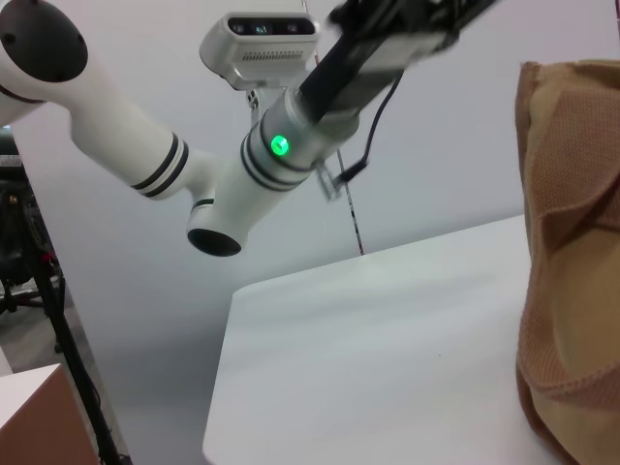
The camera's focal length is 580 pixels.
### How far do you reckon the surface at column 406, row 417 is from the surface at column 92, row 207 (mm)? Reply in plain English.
It comes to 554mm.

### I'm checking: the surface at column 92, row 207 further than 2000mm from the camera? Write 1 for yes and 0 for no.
0

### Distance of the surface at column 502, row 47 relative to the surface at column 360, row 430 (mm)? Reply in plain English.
Approximately 578mm.

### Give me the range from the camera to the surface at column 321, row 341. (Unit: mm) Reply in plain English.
588mm, roughly.

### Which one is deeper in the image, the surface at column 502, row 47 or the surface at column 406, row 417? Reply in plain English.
It would be the surface at column 502, row 47.

